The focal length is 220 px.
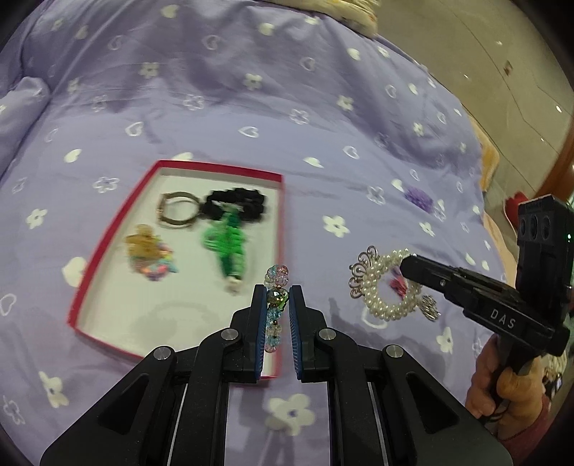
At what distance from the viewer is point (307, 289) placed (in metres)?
0.251

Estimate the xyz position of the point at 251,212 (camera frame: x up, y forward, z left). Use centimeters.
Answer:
(3.1, 28.8, 3.4)

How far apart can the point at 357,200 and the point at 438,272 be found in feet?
0.862

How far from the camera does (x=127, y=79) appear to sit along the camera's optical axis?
306mm

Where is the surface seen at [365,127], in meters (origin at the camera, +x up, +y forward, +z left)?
(0.290, 0.511, -0.236)

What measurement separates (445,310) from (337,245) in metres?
0.220

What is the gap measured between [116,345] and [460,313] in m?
0.471

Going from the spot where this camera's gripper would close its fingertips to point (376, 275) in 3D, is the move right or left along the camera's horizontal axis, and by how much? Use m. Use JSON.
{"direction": "right", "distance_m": 0.084}

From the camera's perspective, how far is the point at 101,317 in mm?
167

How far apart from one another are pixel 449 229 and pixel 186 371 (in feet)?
1.963

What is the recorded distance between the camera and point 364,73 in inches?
16.94

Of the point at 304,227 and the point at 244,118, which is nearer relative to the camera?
the point at 304,227

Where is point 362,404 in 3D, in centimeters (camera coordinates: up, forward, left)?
(-4.7, 4.5, -2.4)

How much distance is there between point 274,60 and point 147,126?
32.2cm

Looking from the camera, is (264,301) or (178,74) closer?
(264,301)

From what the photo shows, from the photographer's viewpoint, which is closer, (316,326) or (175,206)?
(316,326)

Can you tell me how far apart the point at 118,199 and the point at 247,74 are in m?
0.375

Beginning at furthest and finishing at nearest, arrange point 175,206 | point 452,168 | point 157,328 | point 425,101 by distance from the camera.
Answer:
1. point 452,168
2. point 425,101
3. point 175,206
4. point 157,328

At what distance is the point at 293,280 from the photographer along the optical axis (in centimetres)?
25.4

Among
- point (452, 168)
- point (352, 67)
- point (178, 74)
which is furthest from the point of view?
point (452, 168)

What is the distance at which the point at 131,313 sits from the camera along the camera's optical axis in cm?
18.3

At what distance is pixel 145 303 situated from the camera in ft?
0.641

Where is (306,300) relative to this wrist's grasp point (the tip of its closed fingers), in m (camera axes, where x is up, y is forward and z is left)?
(-0.038, 0.109, -0.033)

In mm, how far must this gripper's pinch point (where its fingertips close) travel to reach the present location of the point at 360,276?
85

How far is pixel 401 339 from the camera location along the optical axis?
0.225m

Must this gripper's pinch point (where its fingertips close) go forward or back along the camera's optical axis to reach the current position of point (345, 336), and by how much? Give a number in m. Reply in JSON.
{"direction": "back", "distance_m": 0.054}

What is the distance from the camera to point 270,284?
0.431ft
